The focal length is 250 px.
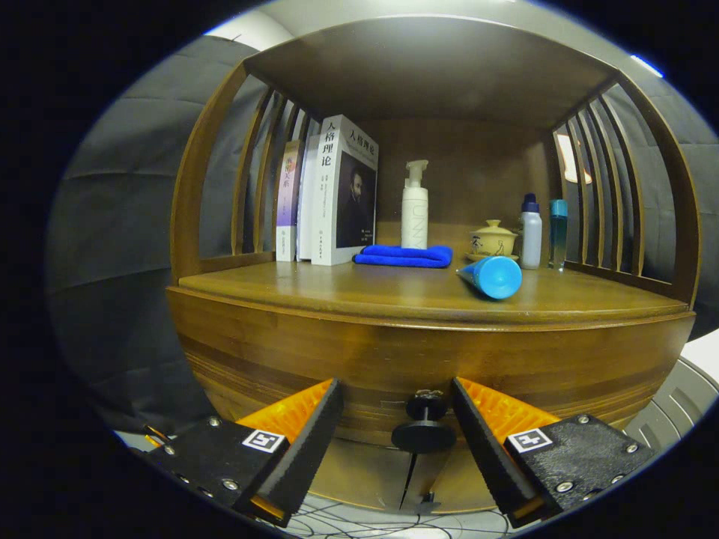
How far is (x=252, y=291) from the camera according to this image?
178 mm

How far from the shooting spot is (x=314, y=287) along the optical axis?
19.7cm

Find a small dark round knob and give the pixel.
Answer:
(424,422)

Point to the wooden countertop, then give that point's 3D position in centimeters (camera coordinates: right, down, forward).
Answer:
(392,292), at (2.4, 2.0, 18.2)

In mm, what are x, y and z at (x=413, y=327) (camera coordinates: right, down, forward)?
(29, 36, 128)

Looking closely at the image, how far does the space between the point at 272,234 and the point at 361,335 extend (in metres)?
0.315

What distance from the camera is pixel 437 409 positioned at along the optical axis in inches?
4.68

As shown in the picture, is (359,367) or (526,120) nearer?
(359,367)

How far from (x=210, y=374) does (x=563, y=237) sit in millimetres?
549

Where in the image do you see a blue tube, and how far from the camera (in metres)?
(491, 275), 0.151 metres

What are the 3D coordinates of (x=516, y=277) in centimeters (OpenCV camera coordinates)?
(10.7, 0.5, 14.4)

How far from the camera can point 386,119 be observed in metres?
0.463

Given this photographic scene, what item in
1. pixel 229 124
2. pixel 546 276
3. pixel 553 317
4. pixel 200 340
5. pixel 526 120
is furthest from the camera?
pixel 229 124

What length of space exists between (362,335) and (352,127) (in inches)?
14.82

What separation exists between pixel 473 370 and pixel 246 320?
15.7cm

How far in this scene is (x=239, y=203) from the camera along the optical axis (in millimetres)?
308

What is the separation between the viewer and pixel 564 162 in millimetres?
321

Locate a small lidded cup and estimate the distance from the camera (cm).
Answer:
[493,240], 32.4 cm

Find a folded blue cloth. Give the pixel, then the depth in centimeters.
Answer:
[403,256], 34.8 centimeters

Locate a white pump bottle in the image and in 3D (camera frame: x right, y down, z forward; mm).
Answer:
[414,206], at (86, -118, 376)

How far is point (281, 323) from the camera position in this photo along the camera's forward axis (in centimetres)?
15.3

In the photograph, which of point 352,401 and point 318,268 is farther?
point 318,268

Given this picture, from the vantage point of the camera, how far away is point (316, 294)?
0.569ft
